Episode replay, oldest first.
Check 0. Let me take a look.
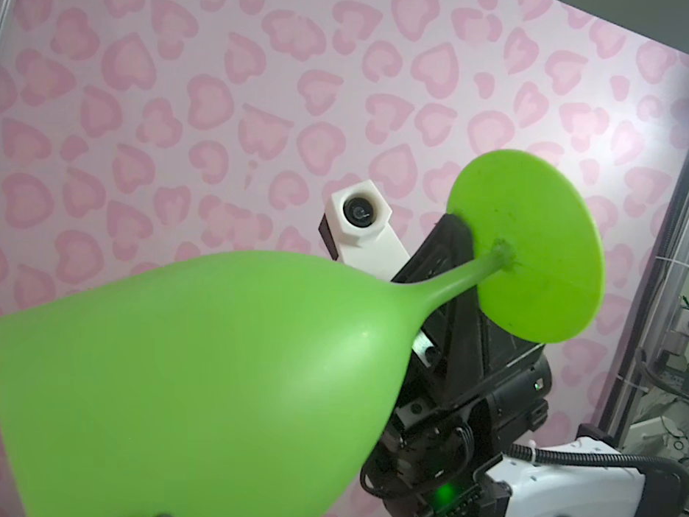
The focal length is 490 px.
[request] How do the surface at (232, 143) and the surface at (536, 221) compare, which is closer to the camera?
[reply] the surface at (536, 221)
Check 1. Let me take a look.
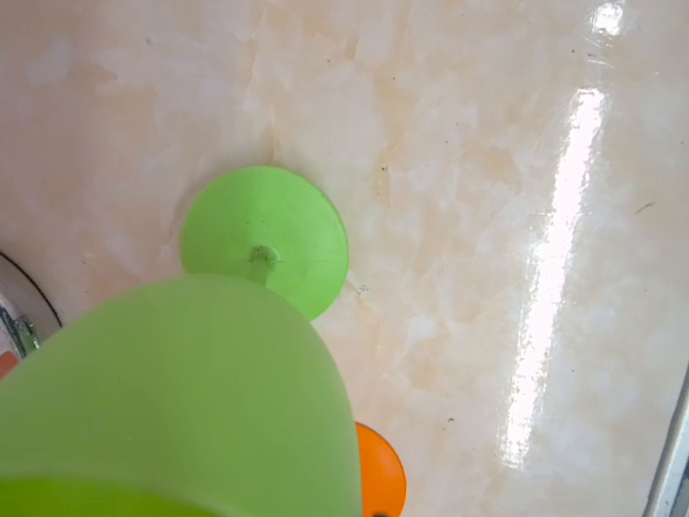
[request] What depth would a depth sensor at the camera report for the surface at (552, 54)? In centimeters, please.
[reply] 21.5 centimetres
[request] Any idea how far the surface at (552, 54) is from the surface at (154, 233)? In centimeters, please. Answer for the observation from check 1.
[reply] 20.0 centimetres
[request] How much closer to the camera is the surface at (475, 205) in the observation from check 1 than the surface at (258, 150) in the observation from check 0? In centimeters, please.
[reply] 49.6 centimetres
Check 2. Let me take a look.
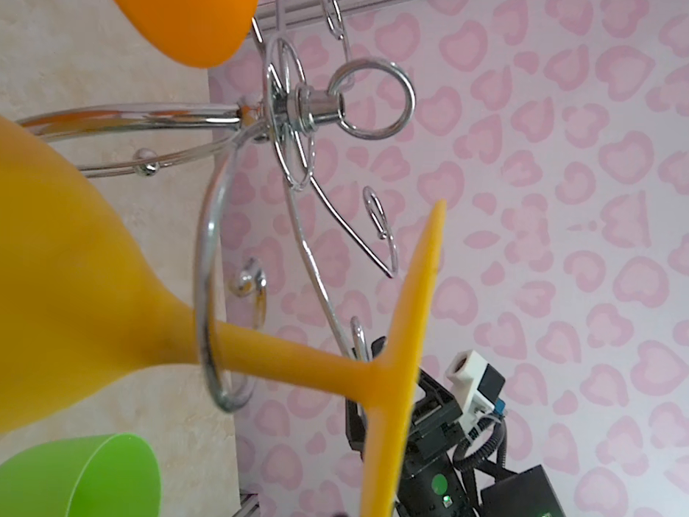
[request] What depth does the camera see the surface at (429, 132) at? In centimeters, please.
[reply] 77.4 centimetres
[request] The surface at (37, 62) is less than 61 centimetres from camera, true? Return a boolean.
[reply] true
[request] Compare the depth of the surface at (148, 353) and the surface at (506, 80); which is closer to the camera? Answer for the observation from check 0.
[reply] the surface at (148, 353)
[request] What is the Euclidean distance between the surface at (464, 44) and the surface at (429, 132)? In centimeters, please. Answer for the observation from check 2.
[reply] 13.5 centimetres
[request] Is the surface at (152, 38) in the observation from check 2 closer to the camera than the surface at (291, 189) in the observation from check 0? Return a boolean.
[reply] true
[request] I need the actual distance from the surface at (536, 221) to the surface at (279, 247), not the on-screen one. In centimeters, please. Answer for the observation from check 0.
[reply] 58.2 centimetres
